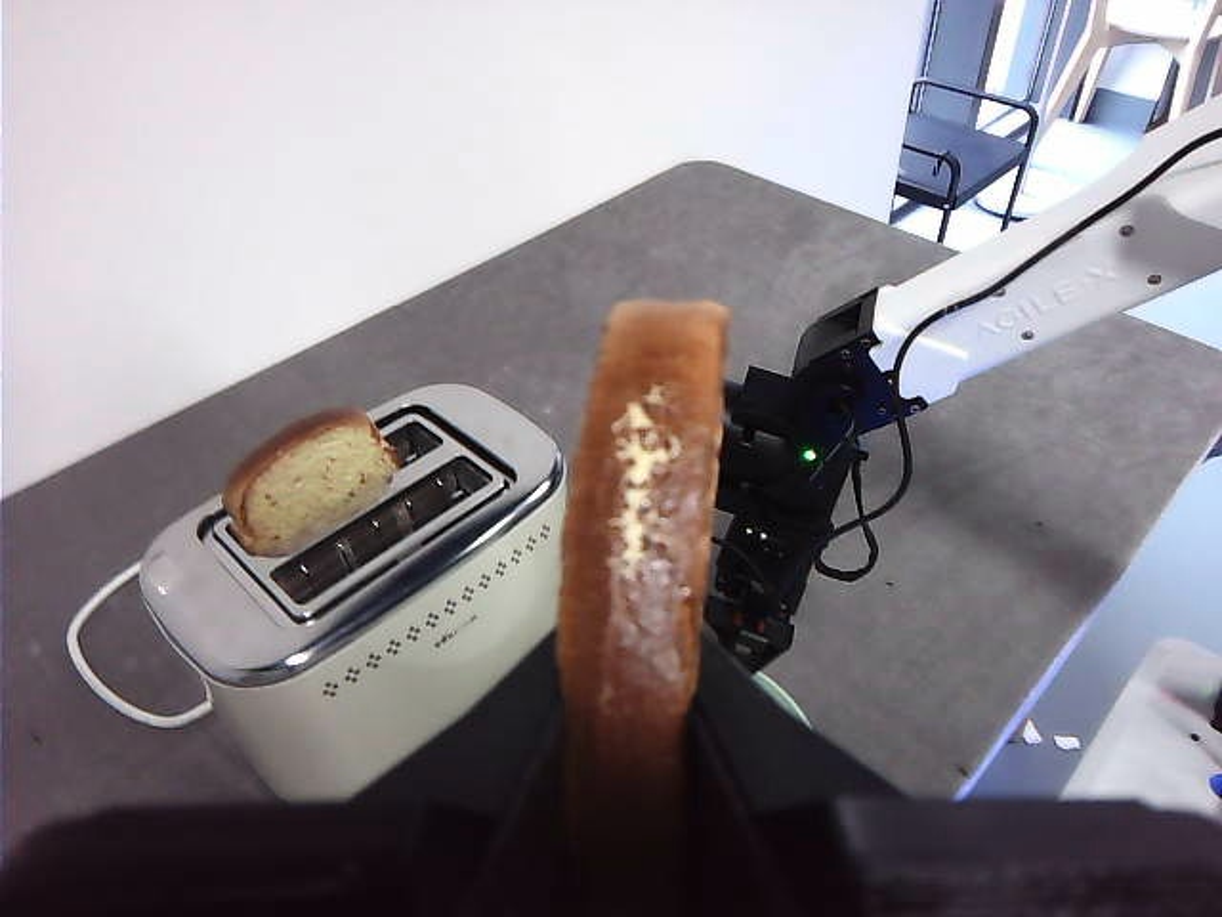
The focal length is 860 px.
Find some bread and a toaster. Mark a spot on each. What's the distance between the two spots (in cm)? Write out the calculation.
Bread: at (325, 469), depth ≈ 53.3 cm
Toaster: at (337, 654), depth ≈ 46.8 cm
Gap in the image plane ≈ 10.3 cm
Depth gap = 53.3 - 46.8 = 6.5 cm
Distance = √(gap in the image plane² + depth gap²) = √(10.3² + 6.5²) = 12.2 cm
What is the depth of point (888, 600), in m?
0.691
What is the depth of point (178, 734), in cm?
62.6
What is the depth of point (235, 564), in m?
0.508
